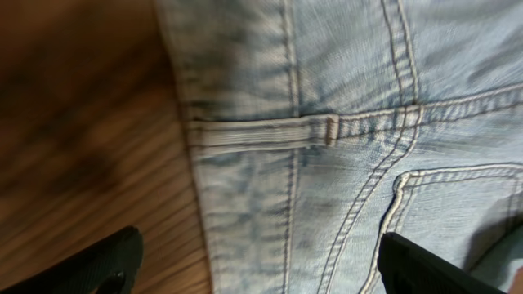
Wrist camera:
| TCP to the denim at <351, 96> along tool axis (mm) | 47 |
| the denim at <351, 96> side-to-side offset from the gripper axis (mm; positive means right) | 41 |
| the denim at <351, 96> vertical alignment error from the gripper axis, hand camera (mm; positive means up) | 40 |
